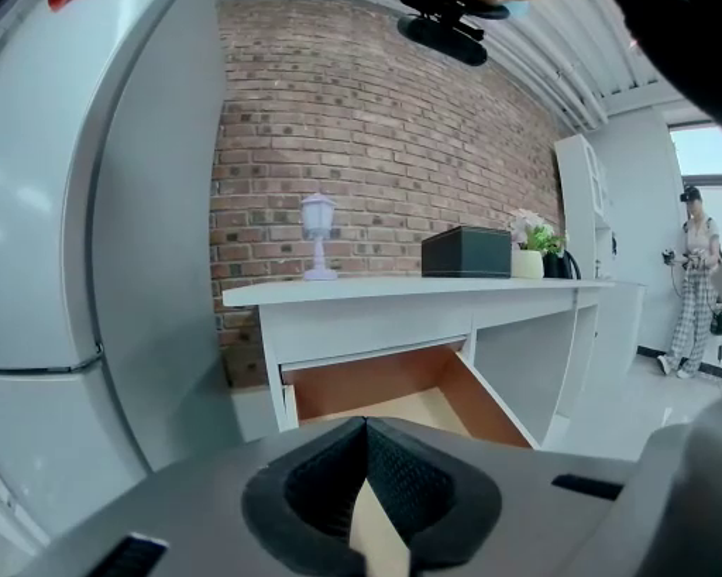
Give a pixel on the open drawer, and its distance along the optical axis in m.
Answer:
(395,385), 0.336 m

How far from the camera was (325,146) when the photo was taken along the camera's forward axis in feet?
2.526

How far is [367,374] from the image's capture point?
0.295m

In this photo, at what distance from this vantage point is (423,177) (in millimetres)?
919

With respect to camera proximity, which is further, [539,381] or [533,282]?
[539,381]

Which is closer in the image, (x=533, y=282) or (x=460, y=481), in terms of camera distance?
(x=460, y=481)

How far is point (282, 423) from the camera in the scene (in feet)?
0.759

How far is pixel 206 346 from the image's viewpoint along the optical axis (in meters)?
0.516

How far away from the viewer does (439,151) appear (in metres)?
0.944

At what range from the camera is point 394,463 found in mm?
72

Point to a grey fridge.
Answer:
(47, 275)

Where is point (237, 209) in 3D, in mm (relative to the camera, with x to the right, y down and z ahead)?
(-432, -285, 686)

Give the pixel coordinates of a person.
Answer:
(694, 295)

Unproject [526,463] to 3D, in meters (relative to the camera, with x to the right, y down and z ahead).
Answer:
(0.054, 0.055, 0.045)

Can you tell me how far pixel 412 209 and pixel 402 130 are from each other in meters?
0.387

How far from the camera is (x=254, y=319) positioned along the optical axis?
28.35 inches

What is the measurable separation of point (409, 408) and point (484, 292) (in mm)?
244

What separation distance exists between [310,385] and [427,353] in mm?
183

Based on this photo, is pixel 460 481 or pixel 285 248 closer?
pixel 460 481

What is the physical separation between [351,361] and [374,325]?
0.057 metres
